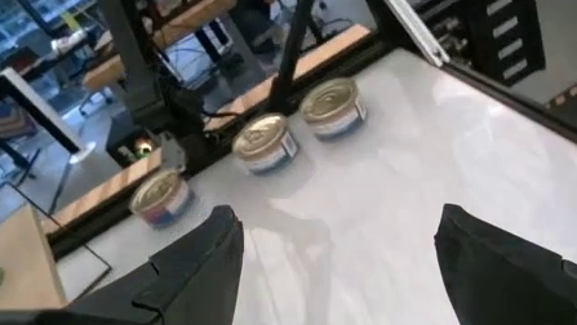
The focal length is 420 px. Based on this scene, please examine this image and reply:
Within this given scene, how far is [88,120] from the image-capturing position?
13.986ft

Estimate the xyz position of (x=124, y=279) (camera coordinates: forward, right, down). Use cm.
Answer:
(6.9, -2.7, 1.9)

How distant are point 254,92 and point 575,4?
77.47 inches

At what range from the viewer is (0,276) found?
1.282 feet

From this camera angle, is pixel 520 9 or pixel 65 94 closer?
pixel 520 9

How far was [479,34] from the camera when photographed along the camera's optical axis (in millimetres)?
669

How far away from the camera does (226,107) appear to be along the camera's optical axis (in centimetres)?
81.0

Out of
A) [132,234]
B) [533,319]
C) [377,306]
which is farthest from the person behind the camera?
[132,234]

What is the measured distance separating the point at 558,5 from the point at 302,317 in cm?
230.9

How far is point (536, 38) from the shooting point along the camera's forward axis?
2.272 feet

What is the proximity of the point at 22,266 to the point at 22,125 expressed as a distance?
4493 millimetres

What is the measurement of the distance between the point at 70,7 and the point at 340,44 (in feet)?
12.267

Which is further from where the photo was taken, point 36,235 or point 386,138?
point 386,138

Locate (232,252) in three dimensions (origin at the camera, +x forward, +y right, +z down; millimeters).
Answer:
(93, -12, 20)

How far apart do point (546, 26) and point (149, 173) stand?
6.647 feet

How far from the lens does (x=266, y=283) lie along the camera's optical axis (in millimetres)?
430

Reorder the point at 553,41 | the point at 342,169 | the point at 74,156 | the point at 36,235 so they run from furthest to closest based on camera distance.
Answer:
the point at 74,156, the point at 553,41, the point at 342,169, the point at 36,235

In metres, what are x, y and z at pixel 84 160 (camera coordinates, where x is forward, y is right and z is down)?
(3.516, -1.699, -0.017)

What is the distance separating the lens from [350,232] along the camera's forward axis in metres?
0.424

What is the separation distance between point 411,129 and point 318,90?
152 millimetres

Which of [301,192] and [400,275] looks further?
[301,192]

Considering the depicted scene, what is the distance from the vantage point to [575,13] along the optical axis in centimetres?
190.6

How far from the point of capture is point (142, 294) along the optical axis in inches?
2.50
